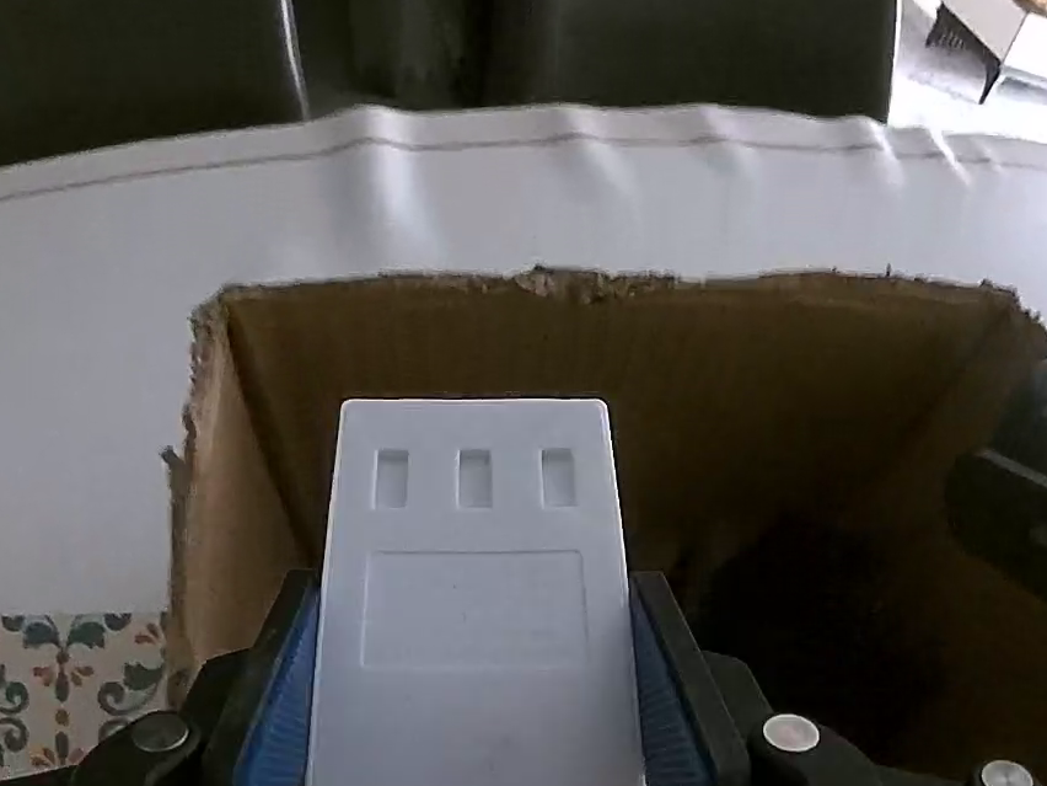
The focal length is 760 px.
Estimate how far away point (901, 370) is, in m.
0.208
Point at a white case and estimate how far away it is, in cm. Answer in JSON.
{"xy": [478, 700], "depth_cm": 10.0}
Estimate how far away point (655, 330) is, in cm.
18.3
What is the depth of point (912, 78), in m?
2.005
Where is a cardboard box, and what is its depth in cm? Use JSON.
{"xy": [799, 400], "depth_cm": 21.7}
